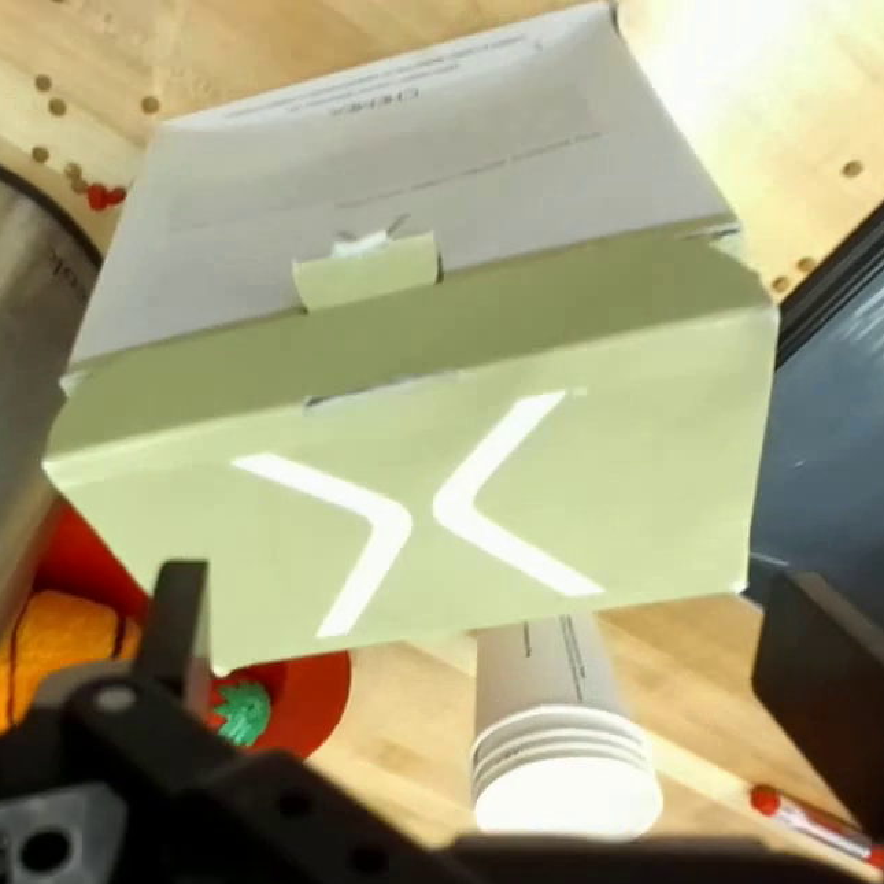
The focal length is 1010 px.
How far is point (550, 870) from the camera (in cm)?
9.2
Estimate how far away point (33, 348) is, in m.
0.353
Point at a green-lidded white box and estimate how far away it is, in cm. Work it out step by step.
Location: (444, 457)
Opposite edges: (71, 389), (758, 283)
Span in the image = sqrt((758 - 71)**2 + (389 - 283)**2) = 695 px
Actual span ~ 15.6 cm
Distance from the camera = focal length * actual span / span in the image = 1010 * 15.6 / 695 = 22.7 cm
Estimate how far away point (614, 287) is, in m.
0.211
